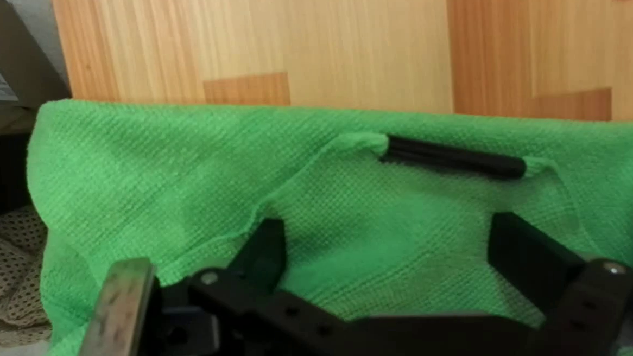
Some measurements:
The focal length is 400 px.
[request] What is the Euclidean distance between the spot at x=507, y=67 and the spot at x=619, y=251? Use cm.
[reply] About 8.6 cm.
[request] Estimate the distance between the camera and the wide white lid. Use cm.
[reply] I can't answer that: there isn't a wide white lid in the photo.
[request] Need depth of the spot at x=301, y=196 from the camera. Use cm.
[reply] About 15.4 cm.
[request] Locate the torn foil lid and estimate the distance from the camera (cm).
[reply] There isn't a torn foil lid in this view.
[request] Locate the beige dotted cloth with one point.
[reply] x=9, y=278
